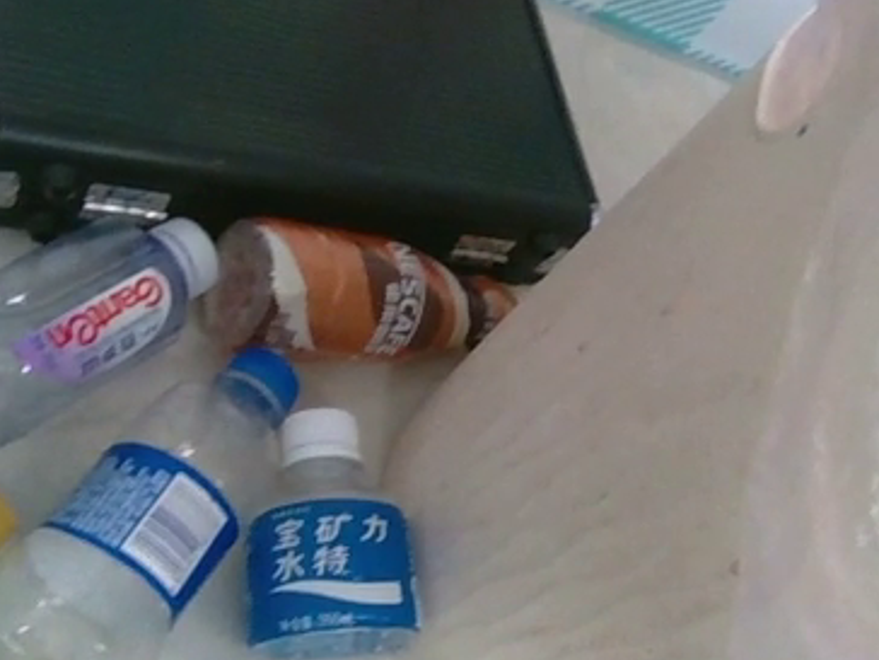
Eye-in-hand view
Prompt: Would the blue Pocari Sweat label seen at [146, 506] be right of centre in a horizontally flipped copy of this image?
A) no B) yes
Response: B

Prompt: To bring the blue Pocari Sweat label seen at [146, 506] to the middle of the view, should the viewport pan right or left?
A) left B) right
Response: A

Prompt: To bring the black rectangular box seen at [208, 32] to the middle of the view, should the viewport pan left or right?
A) right B) left
Response: B

